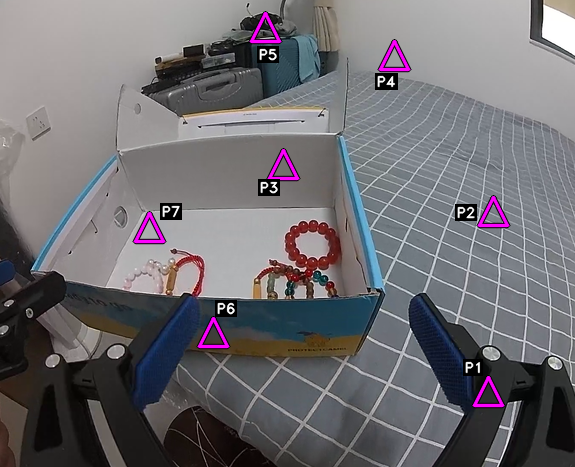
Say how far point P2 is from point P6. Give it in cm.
49.6cm

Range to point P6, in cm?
20.0cm

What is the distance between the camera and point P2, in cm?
38.3cm

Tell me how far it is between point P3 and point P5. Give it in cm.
101.5cm

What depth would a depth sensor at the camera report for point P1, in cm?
4.4cm

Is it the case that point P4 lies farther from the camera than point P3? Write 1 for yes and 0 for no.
1

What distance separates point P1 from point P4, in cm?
137.3cm

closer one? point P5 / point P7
point P7

